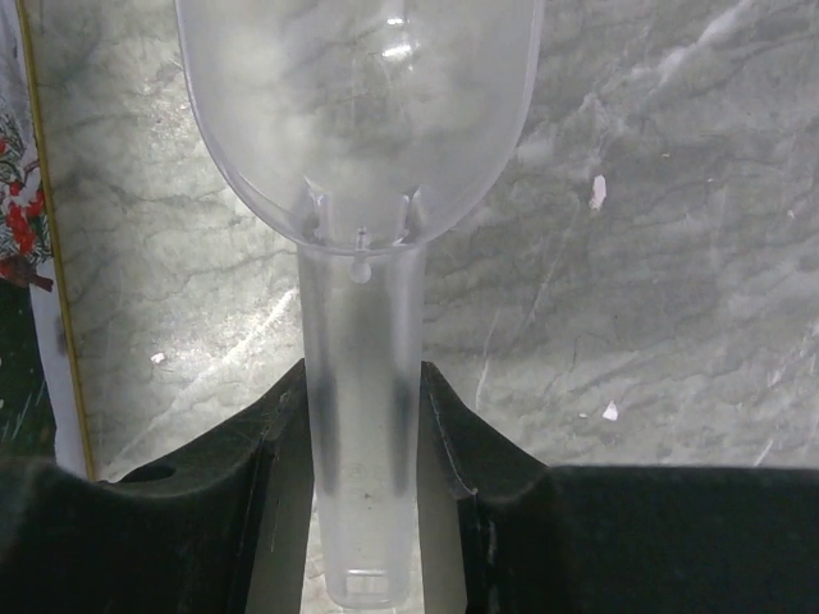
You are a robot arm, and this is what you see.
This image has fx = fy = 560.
Question: find the forward offset of the scoop at (x=361, y=95) from the fingertips along the gripper's axis
(in millimetres)
Answer: Around 33 millimetres.

Question: aligned with the scoop at (x=361, y=95) within 30 millimetres? True or false?
Answer: False.

